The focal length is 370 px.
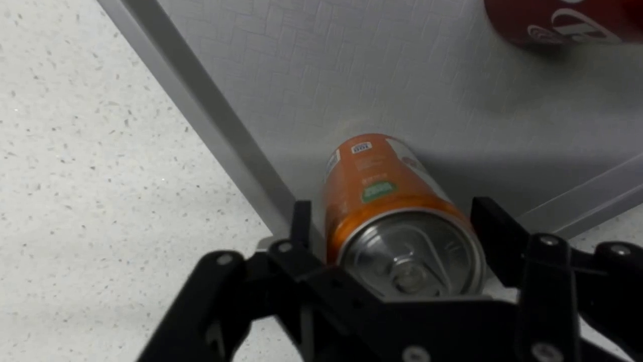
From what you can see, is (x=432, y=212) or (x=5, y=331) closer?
(x=432, y=212)

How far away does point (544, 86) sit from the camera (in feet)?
0.69

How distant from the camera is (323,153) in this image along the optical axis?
0.722 feet

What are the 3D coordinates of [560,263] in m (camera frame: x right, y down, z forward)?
(0.066, 0.024, 0.102)

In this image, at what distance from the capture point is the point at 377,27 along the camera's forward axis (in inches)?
7.76

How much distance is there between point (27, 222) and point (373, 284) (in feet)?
0.76

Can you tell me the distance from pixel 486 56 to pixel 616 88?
3.13 inches

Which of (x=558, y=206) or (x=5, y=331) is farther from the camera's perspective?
(x=5, y=331)

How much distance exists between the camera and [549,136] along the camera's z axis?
0.718 ft

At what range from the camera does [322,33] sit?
0.648 ft

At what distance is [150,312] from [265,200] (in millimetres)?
129

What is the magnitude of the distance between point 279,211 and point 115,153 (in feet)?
0.34

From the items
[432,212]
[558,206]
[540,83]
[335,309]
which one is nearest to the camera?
[335,309]

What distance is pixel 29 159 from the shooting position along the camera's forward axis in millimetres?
220

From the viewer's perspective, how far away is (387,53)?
0.661 feet

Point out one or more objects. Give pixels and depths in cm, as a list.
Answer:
- orange can [382, 195]: 13.7 cm
- silver lid [409, 251]: 13.1 cm

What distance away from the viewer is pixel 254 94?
8.17 inches

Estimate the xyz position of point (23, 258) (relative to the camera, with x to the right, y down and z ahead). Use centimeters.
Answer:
(-19.9, 5.4, 24.2)
